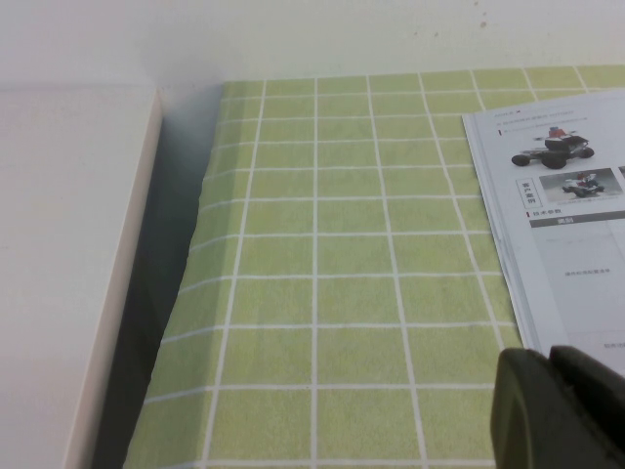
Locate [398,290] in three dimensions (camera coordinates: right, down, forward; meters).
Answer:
(0.054, 0.030, 0.359)

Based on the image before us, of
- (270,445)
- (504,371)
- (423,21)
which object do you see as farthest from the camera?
(423,21)

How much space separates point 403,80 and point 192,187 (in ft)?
0.84

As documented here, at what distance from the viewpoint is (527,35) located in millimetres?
559

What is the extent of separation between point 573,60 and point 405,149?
0.759ft

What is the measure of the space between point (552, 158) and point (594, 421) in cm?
41.5

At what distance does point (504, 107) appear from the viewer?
0.52 meters

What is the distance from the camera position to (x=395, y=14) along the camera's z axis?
0.54m

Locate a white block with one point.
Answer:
[69, 274]

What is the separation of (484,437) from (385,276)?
0.382 feet

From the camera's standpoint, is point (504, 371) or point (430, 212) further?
point (430, 212)

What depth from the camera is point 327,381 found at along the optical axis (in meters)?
0.31

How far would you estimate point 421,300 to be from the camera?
352 mm

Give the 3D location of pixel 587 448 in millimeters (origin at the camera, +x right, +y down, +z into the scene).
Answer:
(35, 26, 75)

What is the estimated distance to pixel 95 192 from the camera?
0.44 metres

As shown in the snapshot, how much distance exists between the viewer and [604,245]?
0.39m

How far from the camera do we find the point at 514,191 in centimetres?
43.0

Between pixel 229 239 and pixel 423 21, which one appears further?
pixel 423 21
